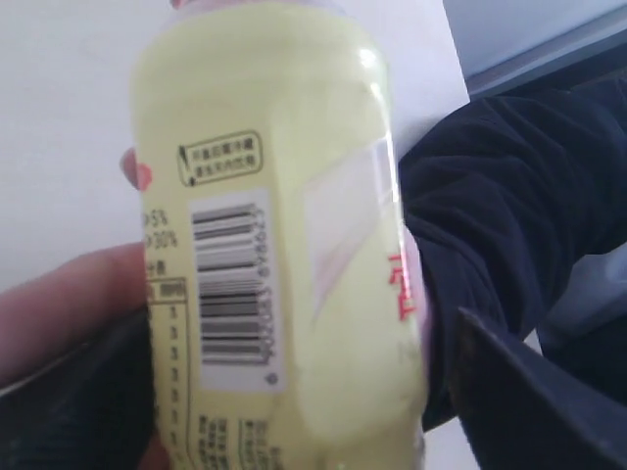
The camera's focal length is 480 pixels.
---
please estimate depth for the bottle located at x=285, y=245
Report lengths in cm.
around 8.3 cm
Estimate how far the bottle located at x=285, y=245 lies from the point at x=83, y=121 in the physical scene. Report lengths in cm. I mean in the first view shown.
around 17.0 cm
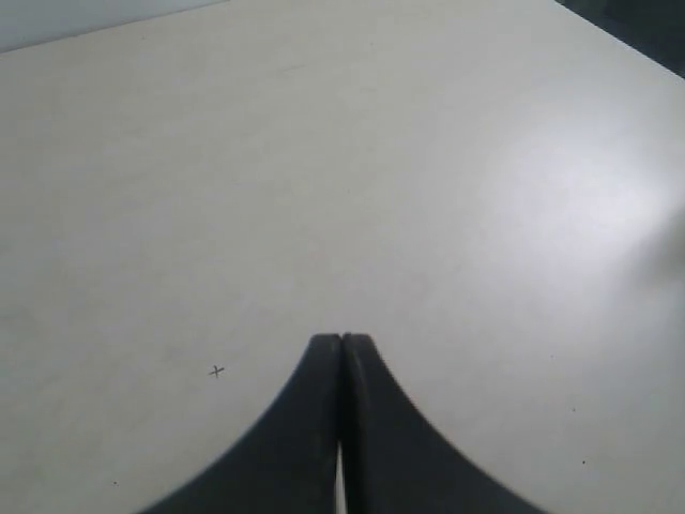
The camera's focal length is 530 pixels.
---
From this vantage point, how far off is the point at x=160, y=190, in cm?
around 42.6 cm
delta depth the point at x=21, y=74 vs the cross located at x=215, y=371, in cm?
around 14.5 cm
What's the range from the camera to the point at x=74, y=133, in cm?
around 45.0 cm
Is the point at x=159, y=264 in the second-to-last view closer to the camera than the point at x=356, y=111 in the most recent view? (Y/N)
Y
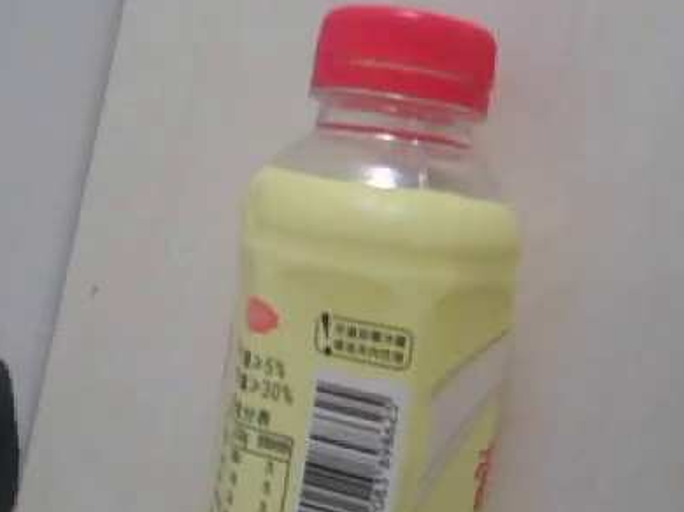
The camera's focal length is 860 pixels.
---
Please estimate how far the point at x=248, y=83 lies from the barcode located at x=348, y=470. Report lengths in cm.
around 12.6 cm
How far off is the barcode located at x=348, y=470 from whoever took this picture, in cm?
around 17.0 cm
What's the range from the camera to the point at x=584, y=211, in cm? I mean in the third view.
around 20.5 cm
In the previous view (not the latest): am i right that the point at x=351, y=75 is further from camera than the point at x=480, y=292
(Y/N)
Y
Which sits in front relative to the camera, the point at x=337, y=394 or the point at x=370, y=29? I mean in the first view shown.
the point at x=337, y=394
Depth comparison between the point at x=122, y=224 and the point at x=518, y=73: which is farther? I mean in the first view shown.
the point at x=518, y=73
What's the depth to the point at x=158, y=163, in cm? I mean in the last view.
around 26.8 cm
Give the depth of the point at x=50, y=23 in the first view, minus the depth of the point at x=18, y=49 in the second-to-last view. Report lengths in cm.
-28.9 cm
